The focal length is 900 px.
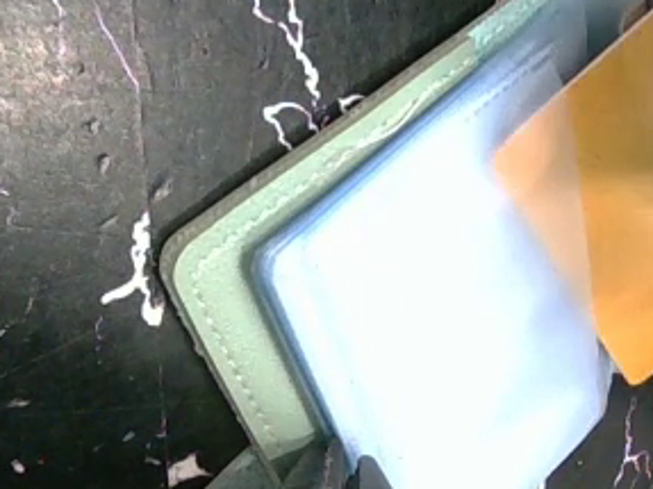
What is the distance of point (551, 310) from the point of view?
0.17m

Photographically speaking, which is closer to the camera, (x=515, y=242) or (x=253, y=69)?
(x=253, y=69)

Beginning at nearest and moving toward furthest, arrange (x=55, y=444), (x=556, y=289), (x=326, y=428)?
(x=55, y=444)
(x=326, y=428)
(x=556, y=289)

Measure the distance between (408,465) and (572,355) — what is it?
0.05m

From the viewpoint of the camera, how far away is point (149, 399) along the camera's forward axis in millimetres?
123

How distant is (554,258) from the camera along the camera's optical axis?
161 mm

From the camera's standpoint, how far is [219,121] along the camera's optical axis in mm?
116

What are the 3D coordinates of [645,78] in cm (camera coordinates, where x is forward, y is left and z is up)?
(15.3, -5.4, 2.8)

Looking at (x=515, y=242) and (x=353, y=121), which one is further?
(x=515, y=242)

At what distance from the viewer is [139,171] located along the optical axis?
0.364 ft

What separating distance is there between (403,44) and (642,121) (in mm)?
50

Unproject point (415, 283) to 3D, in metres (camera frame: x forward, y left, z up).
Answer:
(0.140, -0.014, -0.006)

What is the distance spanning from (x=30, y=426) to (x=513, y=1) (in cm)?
9.3

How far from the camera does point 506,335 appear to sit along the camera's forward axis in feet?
0.53

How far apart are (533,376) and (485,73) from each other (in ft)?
0.21

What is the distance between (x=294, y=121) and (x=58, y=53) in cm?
3.5

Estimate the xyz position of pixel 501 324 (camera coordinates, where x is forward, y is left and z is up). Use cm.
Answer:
(15.9, -3.1, -1.4)

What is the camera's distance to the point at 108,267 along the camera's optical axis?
0.368 ft

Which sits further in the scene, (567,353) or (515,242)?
(567,353)

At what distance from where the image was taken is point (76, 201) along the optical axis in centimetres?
10.7

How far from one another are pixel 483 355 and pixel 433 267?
0.03m

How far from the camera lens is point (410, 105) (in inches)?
5.22

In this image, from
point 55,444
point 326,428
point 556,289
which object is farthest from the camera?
point 556,289
